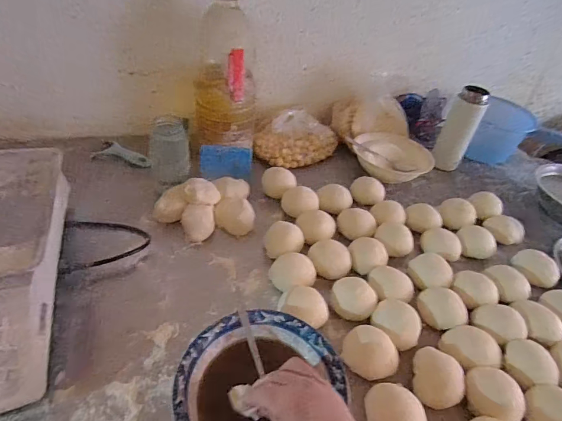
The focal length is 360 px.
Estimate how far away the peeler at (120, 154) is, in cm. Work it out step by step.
Edges: (90, 154), (151, 165)
True size ≈ 12.4 cm
Apparent size = sqrt((151 - 90)^2 + (165 - 154)^2) = 62 px
Depth = focal length * true size / apparent size = 360 * 12.4 / 62 = 72.0 cm
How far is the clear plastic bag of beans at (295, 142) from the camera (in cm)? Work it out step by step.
Edges: (253, 139), (338, 140)
True size ≈ 18.7 cm
Apparent size = sqrt((338 - 253)^2 + (140 - 139)^2) = 85 px
Depth = focal length * true size / apparent size = 360 * 18.7 / 85 = 79.2 cm
